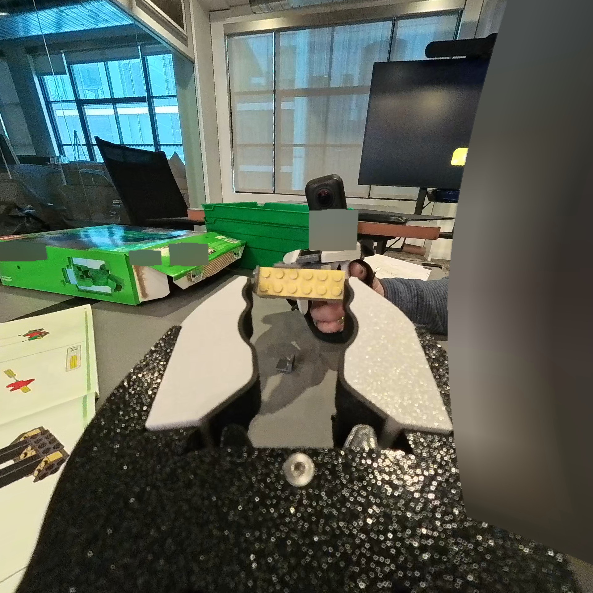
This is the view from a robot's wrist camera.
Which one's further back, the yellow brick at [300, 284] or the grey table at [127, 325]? the grey table
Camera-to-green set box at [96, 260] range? 34.0 centimetres
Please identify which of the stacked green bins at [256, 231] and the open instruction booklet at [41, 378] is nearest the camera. the open instruction booklet
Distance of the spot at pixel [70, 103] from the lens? 395.6 centimetres
